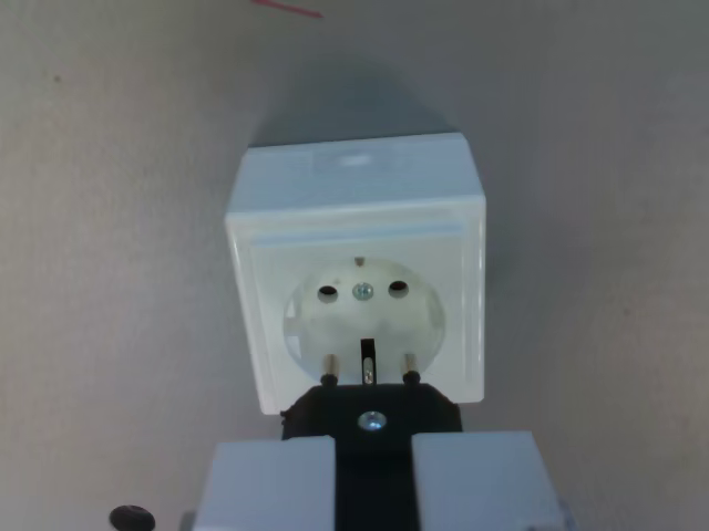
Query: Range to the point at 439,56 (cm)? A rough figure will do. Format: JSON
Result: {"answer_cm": 18}
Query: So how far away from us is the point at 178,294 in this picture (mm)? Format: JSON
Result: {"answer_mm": 219}
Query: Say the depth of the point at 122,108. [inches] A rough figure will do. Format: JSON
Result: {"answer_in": 7}
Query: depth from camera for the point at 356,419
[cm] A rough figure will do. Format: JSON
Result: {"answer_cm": 11}
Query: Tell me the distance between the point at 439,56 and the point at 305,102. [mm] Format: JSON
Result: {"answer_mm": 39}
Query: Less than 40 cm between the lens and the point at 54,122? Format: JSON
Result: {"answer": true}
